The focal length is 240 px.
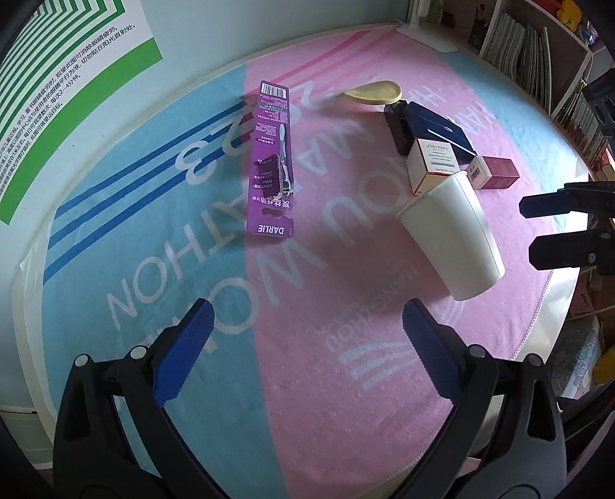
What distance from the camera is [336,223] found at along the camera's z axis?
0.211 meters

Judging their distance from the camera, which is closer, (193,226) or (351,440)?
(351,440)

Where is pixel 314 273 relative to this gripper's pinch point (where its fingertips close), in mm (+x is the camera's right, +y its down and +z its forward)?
(6, -11, 65)

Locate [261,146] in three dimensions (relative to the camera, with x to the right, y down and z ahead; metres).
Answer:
(-0.047, -0.096, 0.220)

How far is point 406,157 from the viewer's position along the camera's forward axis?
0.236 meters

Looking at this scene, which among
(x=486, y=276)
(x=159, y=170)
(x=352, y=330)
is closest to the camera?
(x=486, y=276)

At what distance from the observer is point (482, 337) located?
0.166 metres

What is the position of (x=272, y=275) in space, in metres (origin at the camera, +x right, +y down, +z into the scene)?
(-0.030, 0.026, 0.196)

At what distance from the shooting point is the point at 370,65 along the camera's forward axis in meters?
0.317

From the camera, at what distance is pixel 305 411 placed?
15.5 cm

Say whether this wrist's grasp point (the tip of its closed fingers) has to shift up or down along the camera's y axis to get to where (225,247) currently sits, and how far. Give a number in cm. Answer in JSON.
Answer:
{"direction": "up", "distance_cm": 3.2}

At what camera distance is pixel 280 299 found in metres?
0.189

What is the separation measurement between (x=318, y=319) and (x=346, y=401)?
0.238 ft

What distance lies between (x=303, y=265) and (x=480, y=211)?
149 millimetres

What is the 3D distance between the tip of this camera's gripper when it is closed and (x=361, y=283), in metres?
0.075

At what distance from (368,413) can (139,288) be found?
241 millimetres

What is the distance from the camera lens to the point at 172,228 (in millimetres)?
216

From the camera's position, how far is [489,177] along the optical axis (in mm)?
194

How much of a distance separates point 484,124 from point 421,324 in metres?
0.364

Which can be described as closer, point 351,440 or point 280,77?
point 351,440

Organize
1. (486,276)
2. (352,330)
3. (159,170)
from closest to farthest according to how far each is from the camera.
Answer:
(486,276) → (352,330) → (159,170)

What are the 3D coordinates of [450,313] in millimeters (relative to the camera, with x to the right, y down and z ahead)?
(125, 62, 177)

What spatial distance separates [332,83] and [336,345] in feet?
1.096

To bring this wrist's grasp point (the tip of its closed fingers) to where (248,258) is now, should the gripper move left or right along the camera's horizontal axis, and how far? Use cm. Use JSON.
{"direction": "left", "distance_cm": 5.1}

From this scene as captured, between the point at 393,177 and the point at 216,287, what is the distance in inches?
7.85

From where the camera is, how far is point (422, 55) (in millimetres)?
359

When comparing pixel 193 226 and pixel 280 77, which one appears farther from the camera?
pixel 280 77
